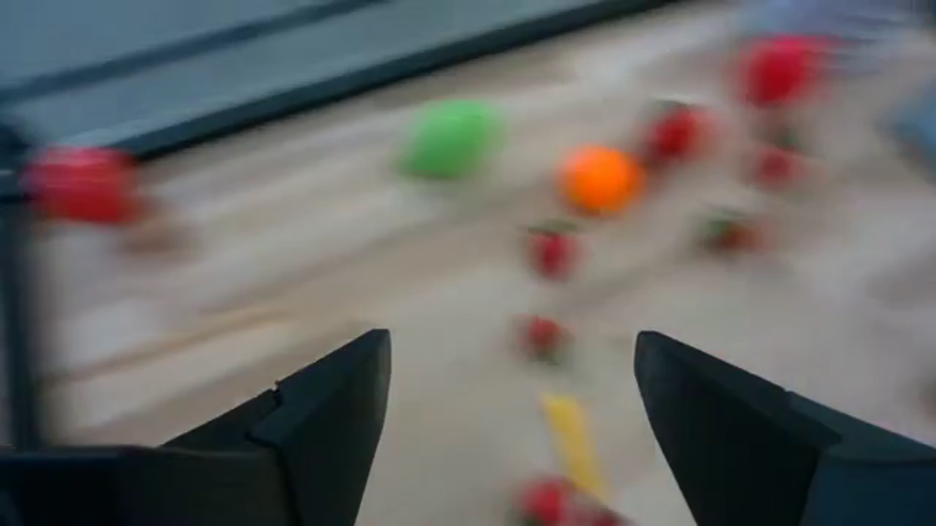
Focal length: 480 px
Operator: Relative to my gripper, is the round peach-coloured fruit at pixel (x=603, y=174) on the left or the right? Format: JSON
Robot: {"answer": "right"}
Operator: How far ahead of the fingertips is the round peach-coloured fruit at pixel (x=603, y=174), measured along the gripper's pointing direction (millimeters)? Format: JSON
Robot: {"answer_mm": 258}
